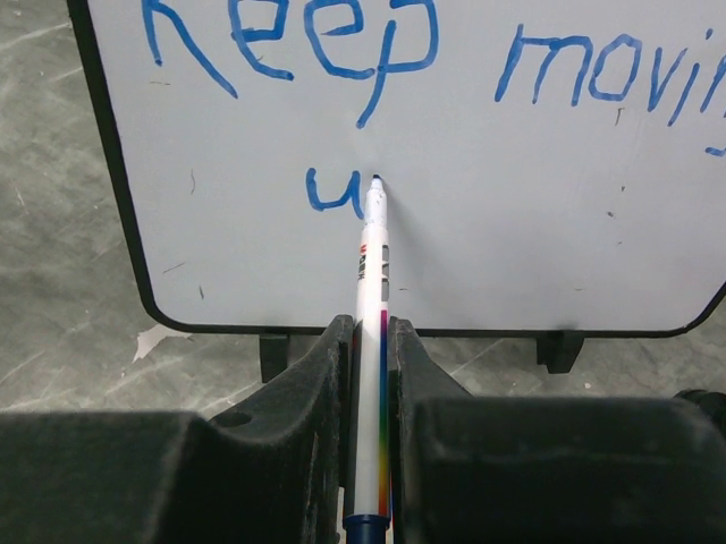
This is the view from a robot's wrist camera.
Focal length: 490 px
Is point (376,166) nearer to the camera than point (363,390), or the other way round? Point (363,390).
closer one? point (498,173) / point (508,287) Point (498,173).
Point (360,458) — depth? 11.0 cm.
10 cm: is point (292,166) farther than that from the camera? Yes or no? Yes.
